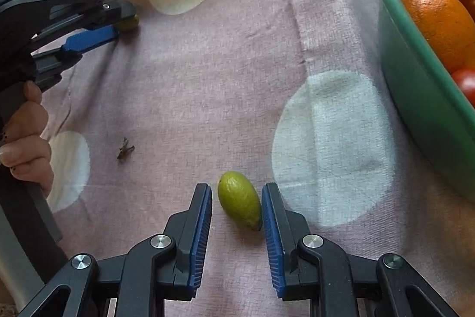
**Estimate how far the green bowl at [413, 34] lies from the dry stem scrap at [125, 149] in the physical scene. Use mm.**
171 mm

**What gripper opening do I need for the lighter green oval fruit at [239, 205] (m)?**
0.017 m

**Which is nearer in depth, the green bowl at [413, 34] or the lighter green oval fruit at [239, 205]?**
the green bowl

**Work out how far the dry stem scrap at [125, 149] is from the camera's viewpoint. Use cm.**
16.8 cm

